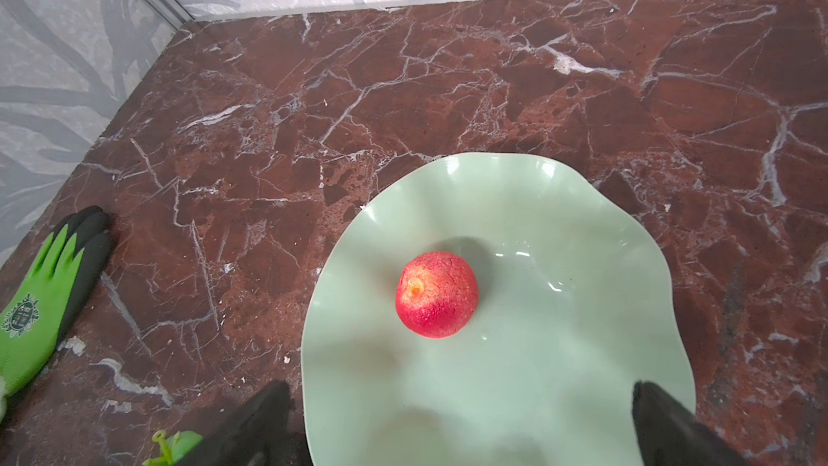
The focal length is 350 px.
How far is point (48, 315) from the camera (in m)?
0.371
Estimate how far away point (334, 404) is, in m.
0.212
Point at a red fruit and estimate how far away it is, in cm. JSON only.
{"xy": [436, 303], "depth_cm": 22.4}
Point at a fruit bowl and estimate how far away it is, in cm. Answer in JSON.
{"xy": [484, 416], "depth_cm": 23.2}
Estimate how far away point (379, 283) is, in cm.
26.2
